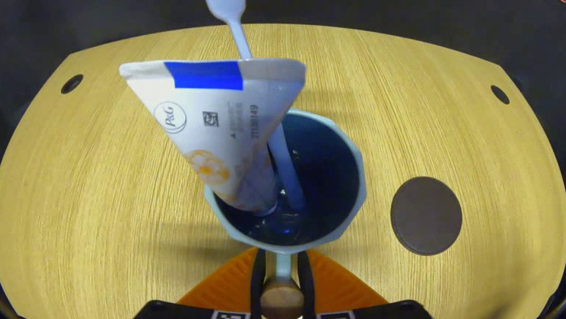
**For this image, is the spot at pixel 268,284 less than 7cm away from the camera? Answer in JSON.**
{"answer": false}

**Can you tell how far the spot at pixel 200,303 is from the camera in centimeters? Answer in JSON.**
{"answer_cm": 7.8}

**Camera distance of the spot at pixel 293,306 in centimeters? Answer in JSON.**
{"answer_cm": 9.0}

